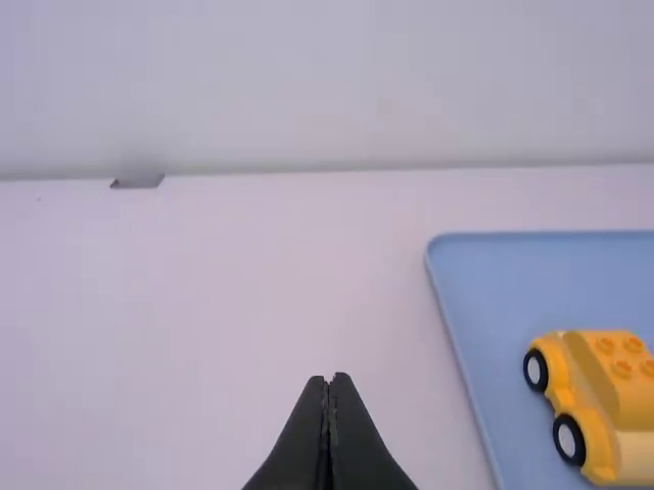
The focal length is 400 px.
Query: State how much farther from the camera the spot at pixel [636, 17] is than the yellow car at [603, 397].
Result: About 0.245 m further away.
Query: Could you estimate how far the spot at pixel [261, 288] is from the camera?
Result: The spot at pixel [261, 288] sits about 0.368 m away.
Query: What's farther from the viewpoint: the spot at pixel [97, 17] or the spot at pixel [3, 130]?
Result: The spot at pixel [3, 130], it's more distant.
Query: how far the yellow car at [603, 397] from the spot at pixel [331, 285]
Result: My estimate is 0.218 m.
